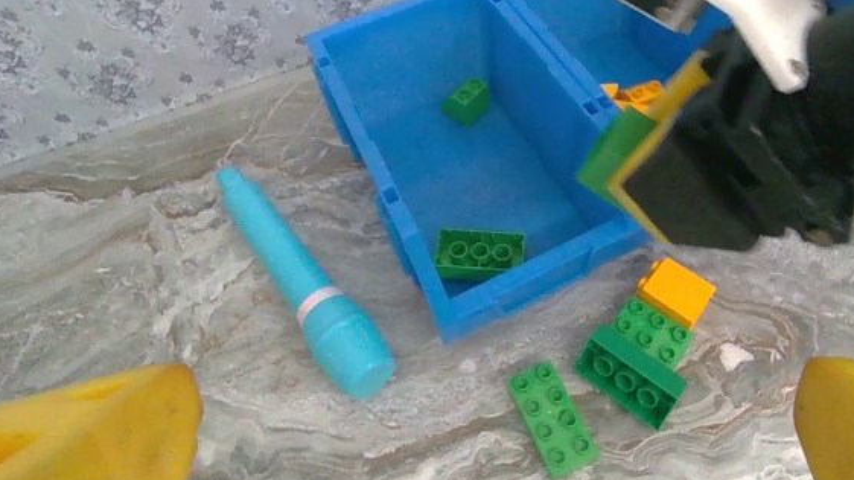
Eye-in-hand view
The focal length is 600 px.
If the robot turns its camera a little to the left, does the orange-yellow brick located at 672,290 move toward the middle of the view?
No
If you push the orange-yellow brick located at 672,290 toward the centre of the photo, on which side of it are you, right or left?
Right
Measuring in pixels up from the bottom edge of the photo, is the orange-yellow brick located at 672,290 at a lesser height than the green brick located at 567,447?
No
